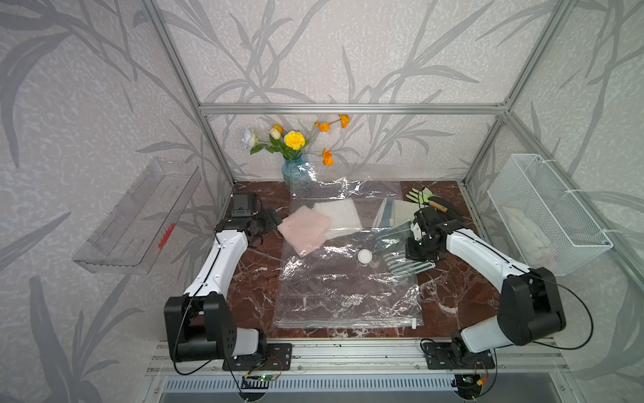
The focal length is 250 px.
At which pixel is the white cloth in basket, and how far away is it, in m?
(537, 248), 0.751 m
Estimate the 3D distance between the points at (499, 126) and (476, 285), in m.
0.638
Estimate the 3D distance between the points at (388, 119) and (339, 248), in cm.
56.7
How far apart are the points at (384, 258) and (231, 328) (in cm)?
60.9
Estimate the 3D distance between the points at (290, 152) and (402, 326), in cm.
76.7
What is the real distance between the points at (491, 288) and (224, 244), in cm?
90.3
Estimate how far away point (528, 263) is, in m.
0.729
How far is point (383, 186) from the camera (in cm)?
110.2
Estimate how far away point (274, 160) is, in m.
1.181
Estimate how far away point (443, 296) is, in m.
0.877
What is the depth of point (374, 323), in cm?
80.6
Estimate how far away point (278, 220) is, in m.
0.800
